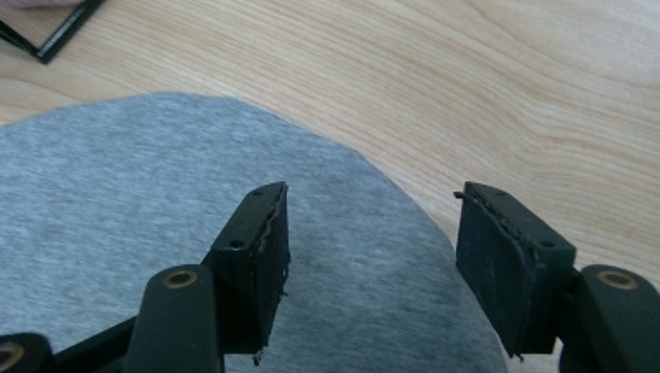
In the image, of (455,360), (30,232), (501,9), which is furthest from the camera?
(501,9)

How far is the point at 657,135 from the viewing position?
12.5cm

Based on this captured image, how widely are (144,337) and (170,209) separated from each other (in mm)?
76

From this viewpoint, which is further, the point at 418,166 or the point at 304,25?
the point at 304,25

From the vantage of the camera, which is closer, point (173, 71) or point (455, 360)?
point (455, 360)

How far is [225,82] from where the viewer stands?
143 mm

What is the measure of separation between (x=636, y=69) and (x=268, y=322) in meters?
0.155

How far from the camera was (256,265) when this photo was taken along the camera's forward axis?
0.070m

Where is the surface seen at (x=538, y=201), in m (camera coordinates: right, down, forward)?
(0.069, 0.005, 0.121)

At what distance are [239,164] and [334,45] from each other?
60mm

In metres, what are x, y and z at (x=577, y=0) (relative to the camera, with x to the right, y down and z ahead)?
(0.098, -0.074, 0.144)

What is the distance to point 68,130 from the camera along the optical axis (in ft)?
0.443

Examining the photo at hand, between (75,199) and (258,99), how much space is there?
0.229 ft

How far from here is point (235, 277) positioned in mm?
69

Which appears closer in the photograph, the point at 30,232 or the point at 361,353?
the point at 361,353

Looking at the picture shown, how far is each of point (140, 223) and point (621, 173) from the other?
0.160 meters

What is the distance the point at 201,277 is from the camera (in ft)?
0.223

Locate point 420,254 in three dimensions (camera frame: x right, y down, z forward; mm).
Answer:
(26, 20, 108)

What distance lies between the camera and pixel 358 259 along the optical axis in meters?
0.111

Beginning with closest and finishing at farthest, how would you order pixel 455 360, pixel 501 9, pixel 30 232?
pixel 455 360
pixel 30 232
pixel 501 9

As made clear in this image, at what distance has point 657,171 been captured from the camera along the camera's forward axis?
0.122 m

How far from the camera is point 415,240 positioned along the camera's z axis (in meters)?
0.110

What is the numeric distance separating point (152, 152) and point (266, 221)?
7.1 cm
